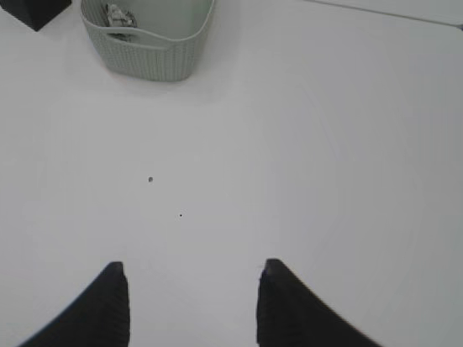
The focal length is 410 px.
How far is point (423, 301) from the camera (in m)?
0.438
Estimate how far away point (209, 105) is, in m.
0.534
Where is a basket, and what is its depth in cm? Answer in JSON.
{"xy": [147, 50], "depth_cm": 48.1}
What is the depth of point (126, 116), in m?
0.523
